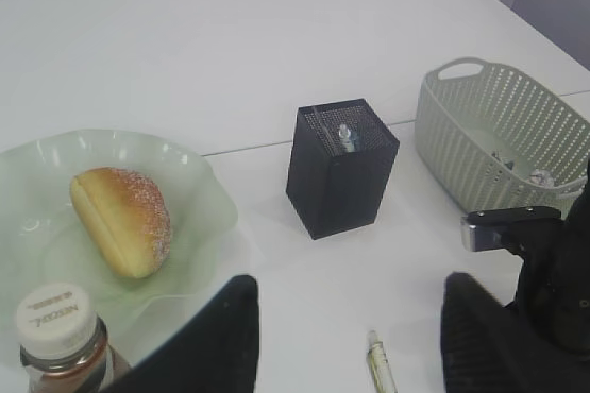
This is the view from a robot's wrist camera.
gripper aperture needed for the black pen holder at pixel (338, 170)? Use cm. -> 9.6 centimetres
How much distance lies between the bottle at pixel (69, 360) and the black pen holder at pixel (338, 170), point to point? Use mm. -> 256 millimetres
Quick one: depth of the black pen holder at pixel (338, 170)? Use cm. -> 44.8 centimetres
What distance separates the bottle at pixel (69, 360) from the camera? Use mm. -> 241 millimetres
